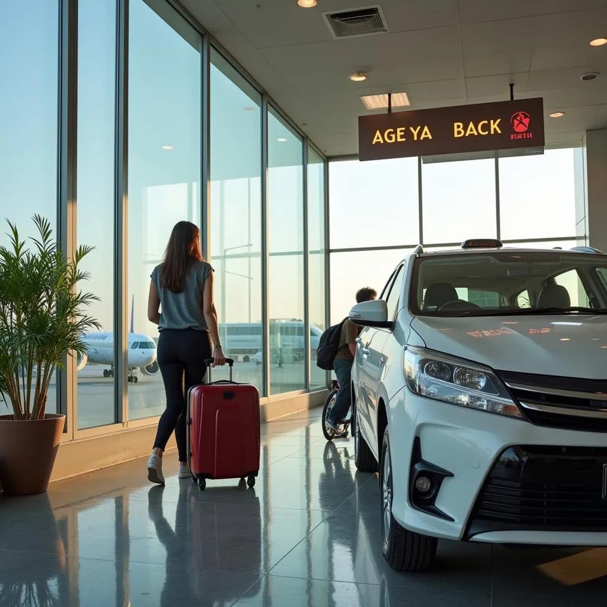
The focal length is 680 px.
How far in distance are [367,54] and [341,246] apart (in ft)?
15.7

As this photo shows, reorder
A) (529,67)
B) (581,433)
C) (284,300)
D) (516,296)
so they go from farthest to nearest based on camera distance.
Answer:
(284,300) > (529,67) > (516,296) > (581,433)

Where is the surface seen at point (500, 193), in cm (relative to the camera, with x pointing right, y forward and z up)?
(328, 1131, 183)

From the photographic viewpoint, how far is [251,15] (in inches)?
271

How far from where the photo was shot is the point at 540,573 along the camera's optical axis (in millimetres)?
2707

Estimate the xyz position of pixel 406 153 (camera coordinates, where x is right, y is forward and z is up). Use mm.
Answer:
(1123, 7422, 1634)

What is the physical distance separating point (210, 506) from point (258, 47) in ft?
18.2

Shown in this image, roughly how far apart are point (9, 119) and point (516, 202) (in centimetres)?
868

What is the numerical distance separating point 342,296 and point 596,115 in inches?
197

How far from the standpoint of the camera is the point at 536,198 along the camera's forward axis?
37.0 feet

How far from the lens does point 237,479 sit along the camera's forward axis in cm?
478

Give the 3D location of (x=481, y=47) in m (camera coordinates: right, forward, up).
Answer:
(1.98, 7.57, 2.85)

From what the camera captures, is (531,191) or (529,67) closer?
(529,67)

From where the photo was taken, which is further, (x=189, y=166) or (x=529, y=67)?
(x=529, y=67)

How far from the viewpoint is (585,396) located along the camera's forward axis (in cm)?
216

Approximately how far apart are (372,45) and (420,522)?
20.9 feet

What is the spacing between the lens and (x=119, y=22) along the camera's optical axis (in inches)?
229

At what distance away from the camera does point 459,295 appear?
3197 millimetres

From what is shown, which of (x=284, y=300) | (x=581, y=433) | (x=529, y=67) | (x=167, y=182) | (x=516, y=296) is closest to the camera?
(x=581, y=433)

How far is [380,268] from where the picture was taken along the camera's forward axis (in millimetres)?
11969

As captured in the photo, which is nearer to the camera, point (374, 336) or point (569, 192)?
point (374, 336)

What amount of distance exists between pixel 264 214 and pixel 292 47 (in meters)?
2.35

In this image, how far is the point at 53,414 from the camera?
4.57 metres
